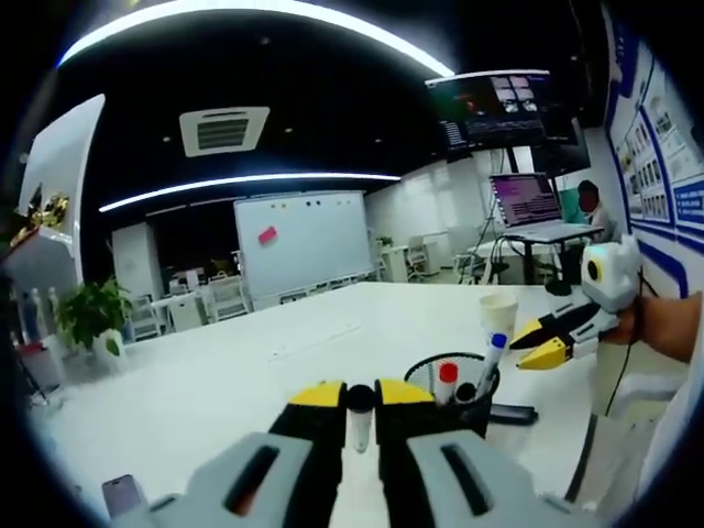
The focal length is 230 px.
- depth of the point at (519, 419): 0.17 meters
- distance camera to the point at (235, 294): 2.92 meters
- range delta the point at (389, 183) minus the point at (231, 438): 5.76 meters
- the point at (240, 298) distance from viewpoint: 2.79 meters
